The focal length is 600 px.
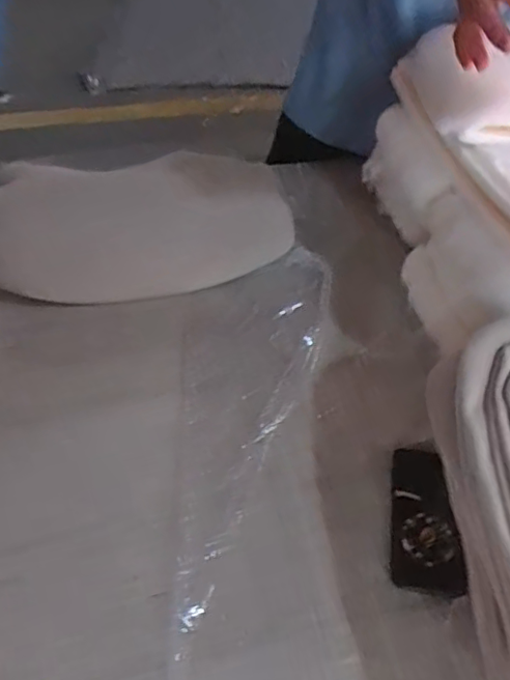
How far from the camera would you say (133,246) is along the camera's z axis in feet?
2.84

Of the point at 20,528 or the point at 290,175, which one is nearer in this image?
the point at 20,528

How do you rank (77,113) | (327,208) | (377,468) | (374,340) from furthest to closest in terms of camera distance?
(77,113), (327,208), (374,340), (377,468)

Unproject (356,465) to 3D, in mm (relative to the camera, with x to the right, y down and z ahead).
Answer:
(123, 153, 727)

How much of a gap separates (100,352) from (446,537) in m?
0.48

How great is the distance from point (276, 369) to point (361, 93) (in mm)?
538

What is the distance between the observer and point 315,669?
58.9 cm

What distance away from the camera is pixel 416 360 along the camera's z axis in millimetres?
812

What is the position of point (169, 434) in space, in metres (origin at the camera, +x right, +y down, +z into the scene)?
(-0.103, 0.114, 0.721)

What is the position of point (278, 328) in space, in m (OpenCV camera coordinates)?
(0.033, -0.017, 0.838)

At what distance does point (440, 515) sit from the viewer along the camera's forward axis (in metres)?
0.68

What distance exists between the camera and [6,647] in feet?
1.92

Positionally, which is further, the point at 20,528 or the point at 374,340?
the point at 374,340

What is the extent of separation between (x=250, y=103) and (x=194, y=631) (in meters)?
2.28

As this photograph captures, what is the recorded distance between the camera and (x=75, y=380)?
29.97 inches

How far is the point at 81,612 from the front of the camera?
2.001 feet

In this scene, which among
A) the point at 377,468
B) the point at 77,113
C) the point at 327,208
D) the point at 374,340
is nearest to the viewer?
the point at 377,468

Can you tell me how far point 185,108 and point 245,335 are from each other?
1.94 meters

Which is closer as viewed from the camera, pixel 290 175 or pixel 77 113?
pixel 290 175

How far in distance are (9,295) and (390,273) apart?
54.8 cm

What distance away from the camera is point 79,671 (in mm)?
575

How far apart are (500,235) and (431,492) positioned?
1.033ft

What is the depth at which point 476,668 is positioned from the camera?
0.59 metres
